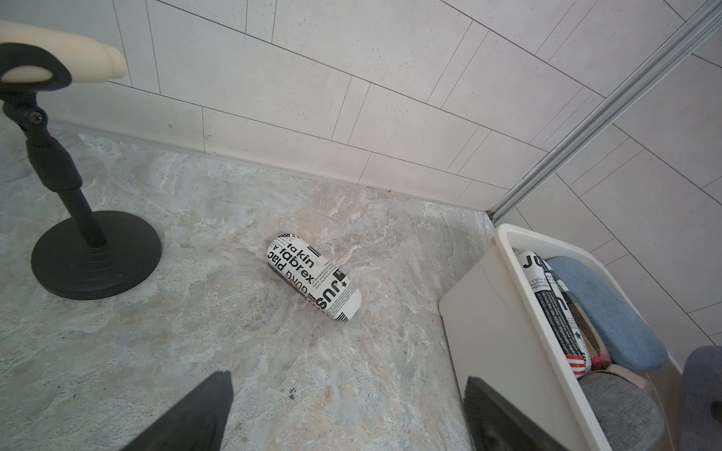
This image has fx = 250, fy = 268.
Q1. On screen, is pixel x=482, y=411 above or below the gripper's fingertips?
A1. below

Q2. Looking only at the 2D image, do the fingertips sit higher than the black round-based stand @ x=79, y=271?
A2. no

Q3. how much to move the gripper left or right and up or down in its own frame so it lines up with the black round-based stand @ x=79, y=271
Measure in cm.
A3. left: 29.8 cm and down: 6.8 cm

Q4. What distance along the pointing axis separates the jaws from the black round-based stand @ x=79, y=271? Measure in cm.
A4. approximately 16.8 cm

